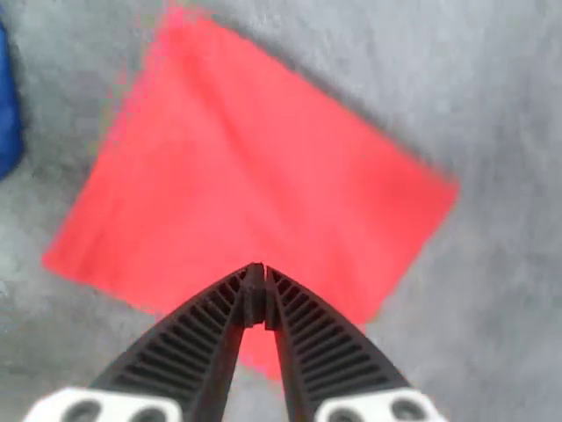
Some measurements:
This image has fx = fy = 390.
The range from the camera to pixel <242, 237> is 226 mm.
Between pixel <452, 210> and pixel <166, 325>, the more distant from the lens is pixel <452, 210>.
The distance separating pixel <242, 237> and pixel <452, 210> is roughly 119 mm.
